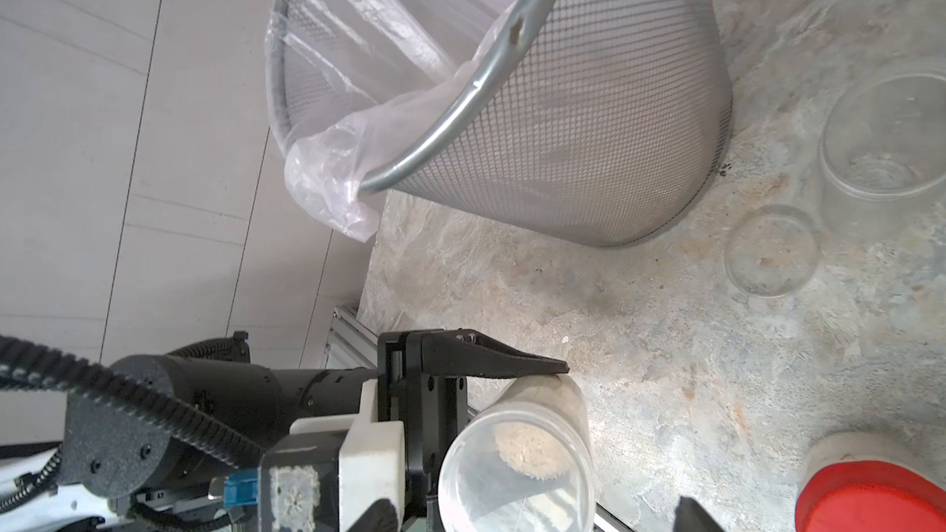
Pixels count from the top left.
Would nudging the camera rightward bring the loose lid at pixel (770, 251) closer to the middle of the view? Yes
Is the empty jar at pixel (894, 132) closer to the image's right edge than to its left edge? Yes
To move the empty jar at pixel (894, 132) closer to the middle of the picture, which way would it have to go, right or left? Left
